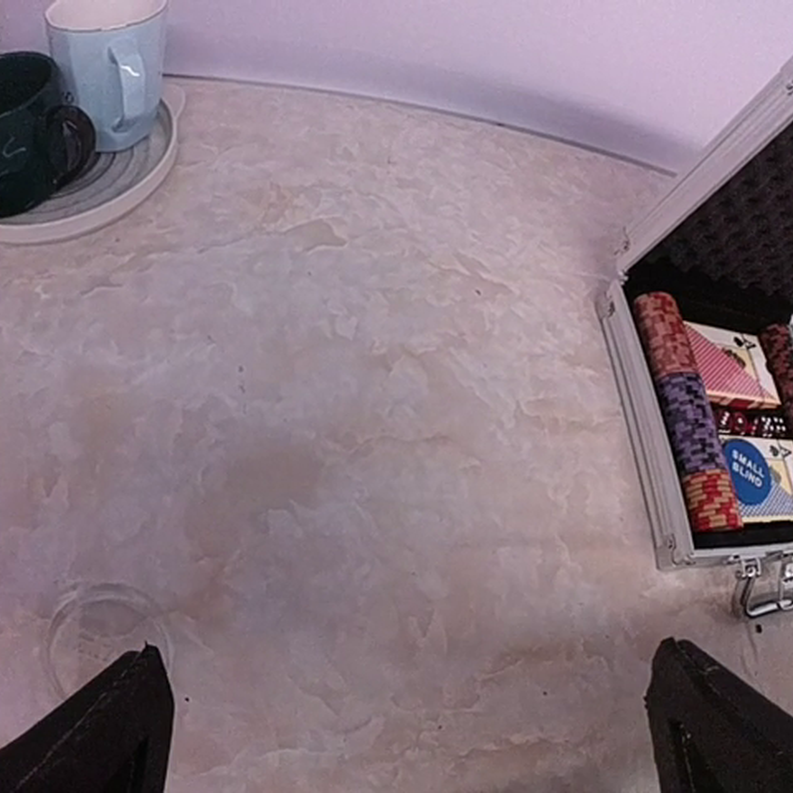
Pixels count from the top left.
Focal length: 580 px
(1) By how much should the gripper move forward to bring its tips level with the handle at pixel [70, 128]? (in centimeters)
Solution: 26.7 centimeters
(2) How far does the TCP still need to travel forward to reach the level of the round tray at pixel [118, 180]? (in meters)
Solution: 0.326 meters
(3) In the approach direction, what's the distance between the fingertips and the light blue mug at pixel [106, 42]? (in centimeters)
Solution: 28.3 centimeters
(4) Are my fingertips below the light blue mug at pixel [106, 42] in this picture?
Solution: yes
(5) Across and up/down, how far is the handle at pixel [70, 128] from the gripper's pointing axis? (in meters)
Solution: left by 0.198 meters, then up by 0.107 meters
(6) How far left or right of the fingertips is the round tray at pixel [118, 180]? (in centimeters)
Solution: left by 19.7 centimeters
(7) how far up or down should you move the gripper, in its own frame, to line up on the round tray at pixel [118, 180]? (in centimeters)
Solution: up by 6.7 centimeters
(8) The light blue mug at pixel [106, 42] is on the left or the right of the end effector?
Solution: left
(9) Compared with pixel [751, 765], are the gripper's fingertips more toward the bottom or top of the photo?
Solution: top
